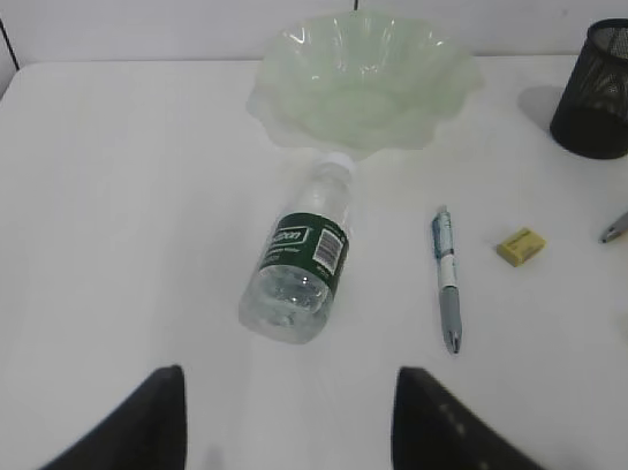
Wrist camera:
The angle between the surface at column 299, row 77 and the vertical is 46 deg.
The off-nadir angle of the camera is 44 deg.
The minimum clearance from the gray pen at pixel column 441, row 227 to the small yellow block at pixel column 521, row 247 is 0.036m.
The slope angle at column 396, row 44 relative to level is 55 deg.
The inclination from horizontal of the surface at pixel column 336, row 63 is 47 deg.
